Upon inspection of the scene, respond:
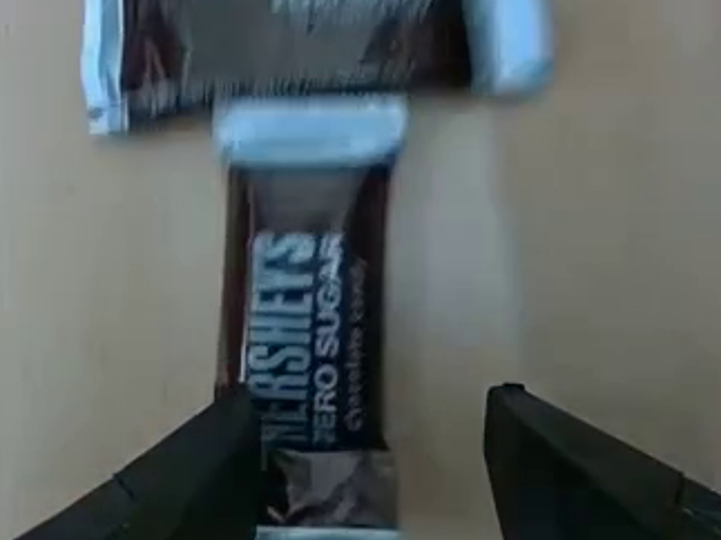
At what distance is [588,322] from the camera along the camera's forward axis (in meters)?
0.122

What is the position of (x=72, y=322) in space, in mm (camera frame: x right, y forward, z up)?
(-49, 119, -9)

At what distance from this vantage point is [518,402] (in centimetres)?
10.0

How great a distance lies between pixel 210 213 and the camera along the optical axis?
4.84 inches

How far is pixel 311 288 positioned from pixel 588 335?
47mm

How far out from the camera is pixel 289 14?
12.4 cm

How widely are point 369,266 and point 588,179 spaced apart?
0.134 feet

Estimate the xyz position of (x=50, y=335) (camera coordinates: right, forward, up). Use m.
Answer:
(-0.053, 0.119, -0.011)

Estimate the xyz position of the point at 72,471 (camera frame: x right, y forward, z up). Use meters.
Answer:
(-0.048, 0.116, -0.034)

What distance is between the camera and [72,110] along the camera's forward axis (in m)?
0.125

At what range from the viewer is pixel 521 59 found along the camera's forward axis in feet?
0.407

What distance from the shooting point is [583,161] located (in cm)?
12.6

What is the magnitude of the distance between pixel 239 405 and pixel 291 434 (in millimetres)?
15

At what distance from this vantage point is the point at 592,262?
4.87 inches

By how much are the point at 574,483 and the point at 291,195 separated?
2.47 inches

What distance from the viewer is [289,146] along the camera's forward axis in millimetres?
121

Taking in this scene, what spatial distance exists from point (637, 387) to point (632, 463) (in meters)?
0.043

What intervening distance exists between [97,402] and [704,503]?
0.296 ft
